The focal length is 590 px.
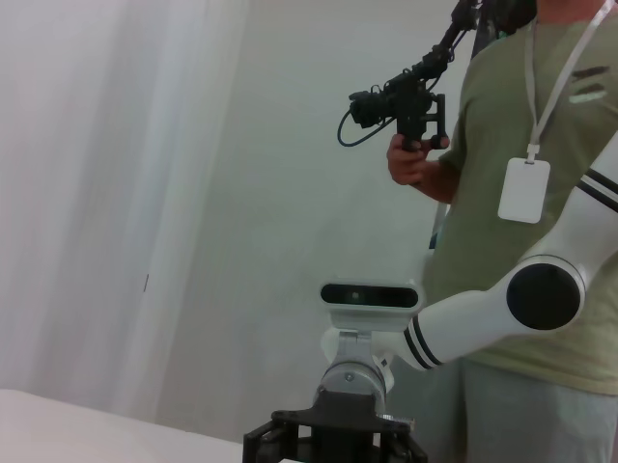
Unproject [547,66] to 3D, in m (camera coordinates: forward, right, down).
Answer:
(0.857, 0.352, -0.243)

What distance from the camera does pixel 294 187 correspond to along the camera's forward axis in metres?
1.708

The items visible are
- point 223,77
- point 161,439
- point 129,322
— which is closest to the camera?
point 161,439

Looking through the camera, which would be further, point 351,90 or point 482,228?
point 351,90

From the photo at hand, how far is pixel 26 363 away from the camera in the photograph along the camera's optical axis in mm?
884

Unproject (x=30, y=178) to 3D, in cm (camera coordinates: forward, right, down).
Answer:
(78.3, -35.9, -7.3)

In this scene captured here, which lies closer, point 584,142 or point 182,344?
point 584,142

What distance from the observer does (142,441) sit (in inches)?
29.81

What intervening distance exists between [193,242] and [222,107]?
386 mm

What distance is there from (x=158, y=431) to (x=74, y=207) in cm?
36.9

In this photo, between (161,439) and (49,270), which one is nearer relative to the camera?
(161,439)

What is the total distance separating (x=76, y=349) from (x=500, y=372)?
2.338 feet

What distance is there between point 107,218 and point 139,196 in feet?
0.444

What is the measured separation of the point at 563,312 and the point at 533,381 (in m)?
0.307

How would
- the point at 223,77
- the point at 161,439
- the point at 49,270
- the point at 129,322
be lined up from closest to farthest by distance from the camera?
the point at 161,439
the point at 49,270
the point at 129,322
the point at 223,77

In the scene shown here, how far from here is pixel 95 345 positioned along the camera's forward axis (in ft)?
3.681

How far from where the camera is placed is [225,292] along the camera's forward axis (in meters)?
1.681

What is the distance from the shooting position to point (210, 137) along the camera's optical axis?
1596 mm

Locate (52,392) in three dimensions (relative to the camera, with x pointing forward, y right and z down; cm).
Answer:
(99.1, -41.7, 26.4)

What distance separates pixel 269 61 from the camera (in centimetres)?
172.5

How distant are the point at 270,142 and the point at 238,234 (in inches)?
11.30

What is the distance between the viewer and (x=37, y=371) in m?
0.921

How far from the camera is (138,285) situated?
1.283 metres
